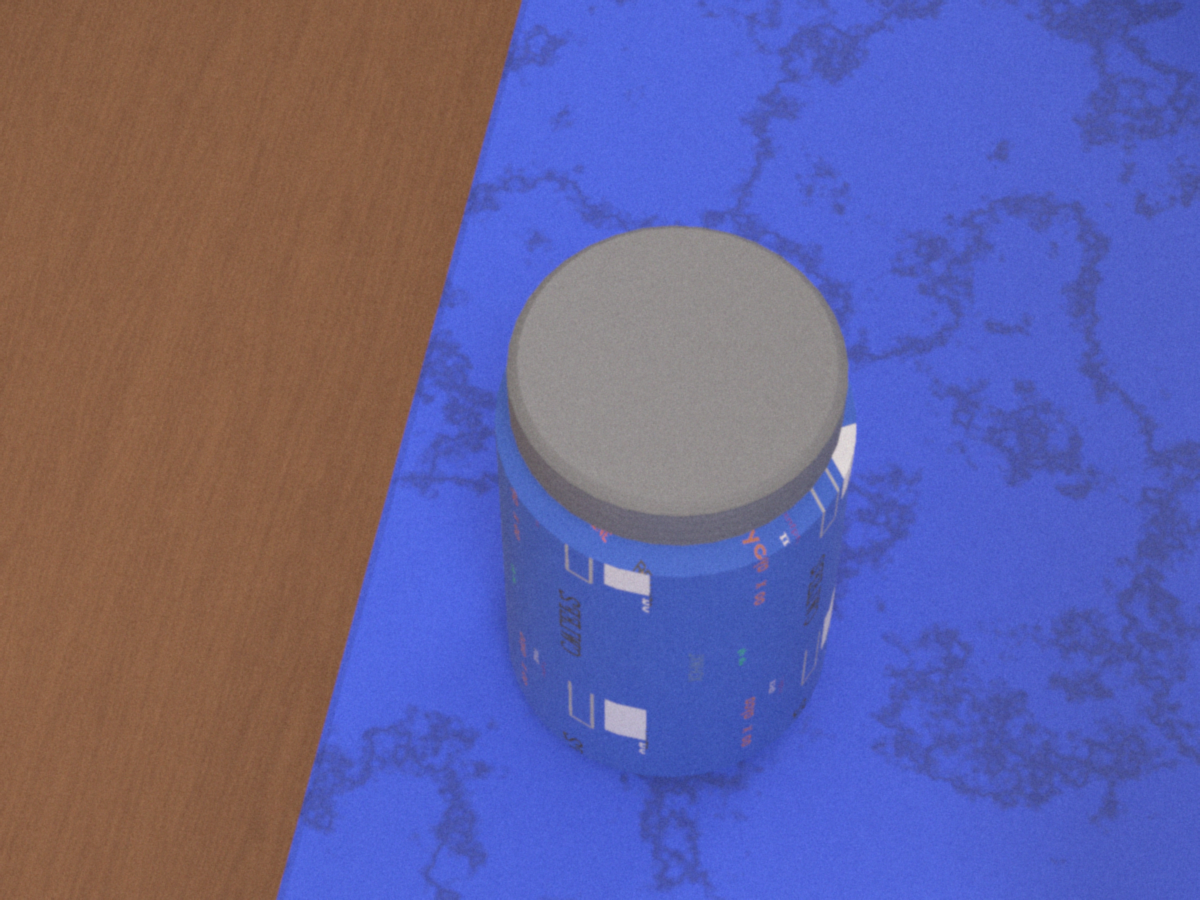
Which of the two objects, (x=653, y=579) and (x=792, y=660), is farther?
(x=792, y=660)

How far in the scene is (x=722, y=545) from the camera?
1.799ft

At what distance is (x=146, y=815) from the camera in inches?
65.03

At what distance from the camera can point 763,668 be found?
59.3 cm

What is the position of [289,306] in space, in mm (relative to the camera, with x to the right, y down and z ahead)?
(-187, -87, 1819)

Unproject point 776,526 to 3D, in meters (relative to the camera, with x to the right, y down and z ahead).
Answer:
(0.032, 0.014, 0.551)

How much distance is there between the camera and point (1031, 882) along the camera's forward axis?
0.620 metres

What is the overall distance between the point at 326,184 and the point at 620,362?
1.335 m

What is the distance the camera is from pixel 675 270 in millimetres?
559

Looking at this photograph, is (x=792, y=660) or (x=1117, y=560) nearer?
(x=792, y=660)

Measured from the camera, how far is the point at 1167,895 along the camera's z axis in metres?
0.619

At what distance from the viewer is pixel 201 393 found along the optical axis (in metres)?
1.788

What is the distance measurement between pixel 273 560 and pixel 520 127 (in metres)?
1.038

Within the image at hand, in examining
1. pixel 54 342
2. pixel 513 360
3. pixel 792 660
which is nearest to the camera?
pixel 513 360

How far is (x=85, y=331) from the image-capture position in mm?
1811

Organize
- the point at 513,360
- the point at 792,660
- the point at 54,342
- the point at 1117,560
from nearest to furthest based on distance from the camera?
the point at 513,360 → the point at 792,660 → the point at 1117,560 → the point at 54,342

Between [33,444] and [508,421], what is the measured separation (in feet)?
4.096

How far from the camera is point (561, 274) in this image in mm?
559

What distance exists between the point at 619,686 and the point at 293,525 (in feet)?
3.822

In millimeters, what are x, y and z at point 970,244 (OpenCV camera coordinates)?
(86, -48, 700)

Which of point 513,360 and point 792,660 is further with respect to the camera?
point 792,660

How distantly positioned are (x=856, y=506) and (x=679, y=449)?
0.133 metres

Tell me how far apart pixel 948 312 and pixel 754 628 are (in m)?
0.142
